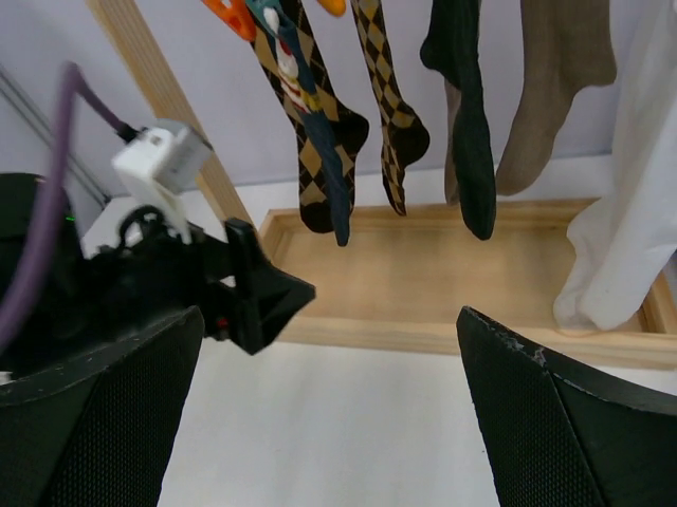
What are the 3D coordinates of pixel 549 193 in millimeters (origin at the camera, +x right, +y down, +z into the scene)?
(348, -104, 679)

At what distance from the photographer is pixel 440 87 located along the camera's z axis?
70.4 centimetres

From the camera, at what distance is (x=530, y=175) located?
44.9 cm

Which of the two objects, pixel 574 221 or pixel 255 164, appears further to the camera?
pixel 255 164

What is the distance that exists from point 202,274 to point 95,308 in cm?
6.8

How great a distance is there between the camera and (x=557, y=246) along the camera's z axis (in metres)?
0.60

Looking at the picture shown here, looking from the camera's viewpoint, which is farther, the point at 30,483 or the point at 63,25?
the point at 63,25

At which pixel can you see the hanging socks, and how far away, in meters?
[317, 137], 0.353 meters

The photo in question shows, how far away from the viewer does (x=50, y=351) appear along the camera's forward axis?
0.23 m

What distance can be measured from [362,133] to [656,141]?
0.28 metres

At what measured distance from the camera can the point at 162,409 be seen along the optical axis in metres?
0.12

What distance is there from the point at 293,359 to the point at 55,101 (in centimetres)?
78.5

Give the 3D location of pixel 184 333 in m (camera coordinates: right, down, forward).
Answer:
(-0.049, 0.024, 0.131)

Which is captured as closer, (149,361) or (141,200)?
(149,361)

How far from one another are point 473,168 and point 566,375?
11.44 inches

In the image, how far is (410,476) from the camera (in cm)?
44.9

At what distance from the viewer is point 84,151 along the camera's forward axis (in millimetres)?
974

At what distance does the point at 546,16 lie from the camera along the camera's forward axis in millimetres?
360
